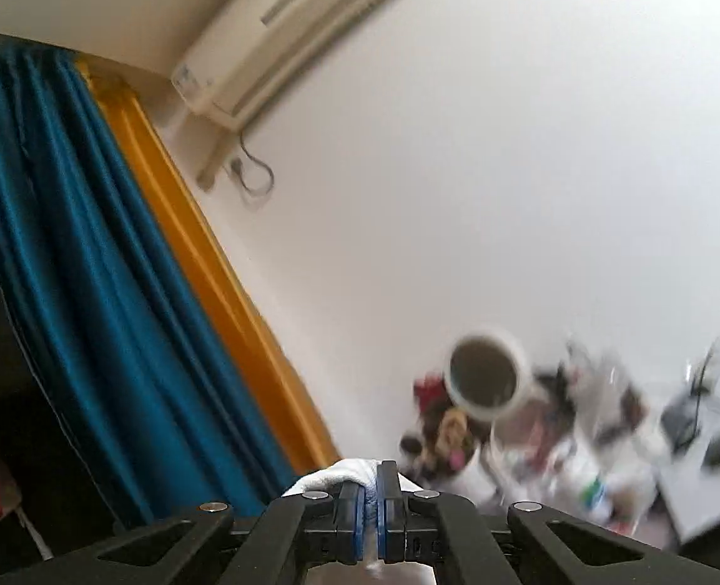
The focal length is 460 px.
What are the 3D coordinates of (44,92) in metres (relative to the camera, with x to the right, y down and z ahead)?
(-0.699, -0.481, 0.811)

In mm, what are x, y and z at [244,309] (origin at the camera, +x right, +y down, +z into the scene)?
(-276, 36, 1106)

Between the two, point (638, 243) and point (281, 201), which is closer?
point (638, 243)

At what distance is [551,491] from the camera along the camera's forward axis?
2.733 ft

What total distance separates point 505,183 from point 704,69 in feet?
2.11

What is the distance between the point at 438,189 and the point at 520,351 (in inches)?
17.20

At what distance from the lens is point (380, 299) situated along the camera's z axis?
118.8cm

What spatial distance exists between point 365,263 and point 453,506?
3.678 ft

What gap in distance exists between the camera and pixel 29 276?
0.64 m

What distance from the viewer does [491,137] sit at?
1068 mm

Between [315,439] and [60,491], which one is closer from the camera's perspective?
[315,439]

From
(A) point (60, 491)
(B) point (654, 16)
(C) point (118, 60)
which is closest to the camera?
(B) point (654, 16)

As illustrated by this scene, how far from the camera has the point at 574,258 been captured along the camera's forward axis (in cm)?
99.7

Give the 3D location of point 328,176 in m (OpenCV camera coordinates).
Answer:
(-0.084, -0.314, 1.242)

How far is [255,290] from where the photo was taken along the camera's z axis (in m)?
1.33

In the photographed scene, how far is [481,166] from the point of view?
3.541 ft

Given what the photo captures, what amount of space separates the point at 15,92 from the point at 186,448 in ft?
2.88

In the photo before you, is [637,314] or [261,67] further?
[261,67]

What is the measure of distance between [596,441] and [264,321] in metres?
0.86

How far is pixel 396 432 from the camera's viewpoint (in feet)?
3.86

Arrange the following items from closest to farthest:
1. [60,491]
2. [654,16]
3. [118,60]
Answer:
1. [654,16]
2. [118,60]
3. [60,491]

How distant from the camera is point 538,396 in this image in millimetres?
948

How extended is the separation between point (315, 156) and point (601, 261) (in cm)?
78.3
